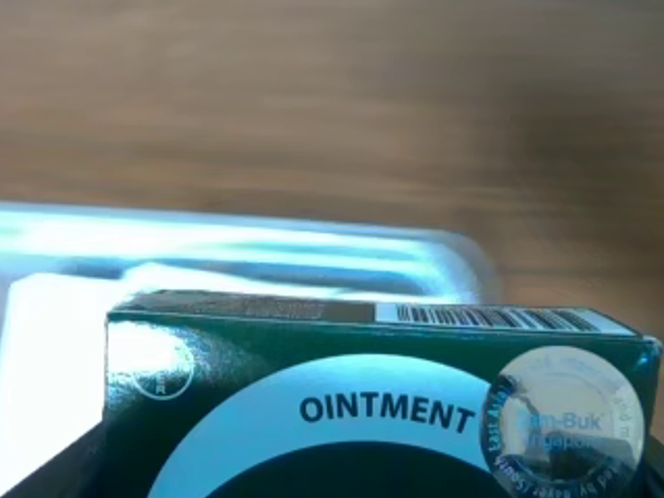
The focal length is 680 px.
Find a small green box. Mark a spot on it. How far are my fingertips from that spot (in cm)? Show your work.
Where the fingertips would meet: pixel (369, 474), depth ≈ 9.5 cm
Small green box: pixel (373, 451), depth ≈ 7.2 cm
Forward = object depth − fingertip depth = 7.2 − 9.5 = -2.3 cm
Right of the fingertips ≈ 0.1 cm
Down from the fingertips ≈ -1.1 cm
Distance = √(forward² + right² + down²) = √((-2.3)² + 0.1² + (-1.1)²) = 2.6 cm
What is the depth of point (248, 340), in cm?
7.2
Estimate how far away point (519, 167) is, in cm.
32.7
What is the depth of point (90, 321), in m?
0.283
